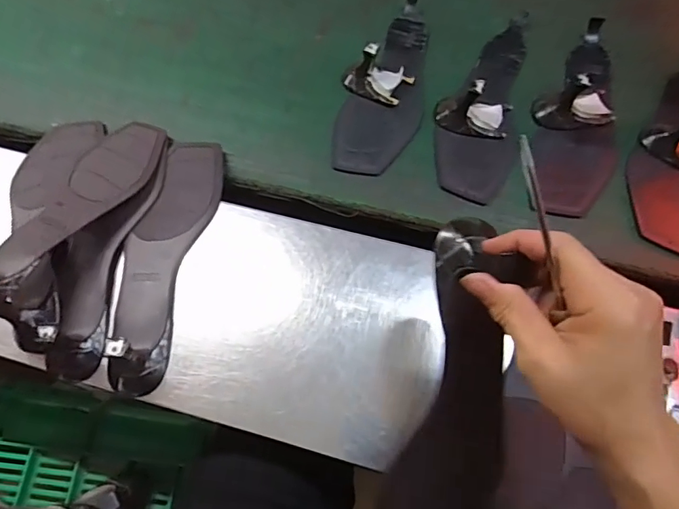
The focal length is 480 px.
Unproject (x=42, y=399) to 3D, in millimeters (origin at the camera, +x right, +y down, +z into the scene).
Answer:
(-399, 194, 642)

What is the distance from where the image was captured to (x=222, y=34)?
0.594m

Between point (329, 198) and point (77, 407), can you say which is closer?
point (329, 198)

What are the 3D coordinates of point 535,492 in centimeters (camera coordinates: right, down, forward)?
(14.8, 18.0, 36.7)

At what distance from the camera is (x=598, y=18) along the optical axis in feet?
1.849

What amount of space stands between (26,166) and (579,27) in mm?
642

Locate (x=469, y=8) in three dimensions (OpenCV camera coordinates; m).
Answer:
(0.159, -0.303, 0.591)

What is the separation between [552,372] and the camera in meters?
0.249

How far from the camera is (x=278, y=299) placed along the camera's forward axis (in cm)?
44.1

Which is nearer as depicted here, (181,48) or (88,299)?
(88,299)

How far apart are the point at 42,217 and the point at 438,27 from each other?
0.482 meters

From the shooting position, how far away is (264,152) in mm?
528

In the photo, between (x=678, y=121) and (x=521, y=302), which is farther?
(x=678, y=121)

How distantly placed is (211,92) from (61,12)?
0.793 feet

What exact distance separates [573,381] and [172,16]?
24.08 inches

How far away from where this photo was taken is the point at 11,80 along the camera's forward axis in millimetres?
563

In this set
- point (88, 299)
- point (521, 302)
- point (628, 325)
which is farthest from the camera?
point (88, 299)

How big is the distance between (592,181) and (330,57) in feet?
1.065

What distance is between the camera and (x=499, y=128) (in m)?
0.519

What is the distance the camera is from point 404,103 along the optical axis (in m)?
0.540

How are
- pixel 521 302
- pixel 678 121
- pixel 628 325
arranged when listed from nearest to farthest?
pixel 628 325
pixel 521 302
pixel 678 121

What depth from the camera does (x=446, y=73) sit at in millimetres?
559

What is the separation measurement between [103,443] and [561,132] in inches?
26.13
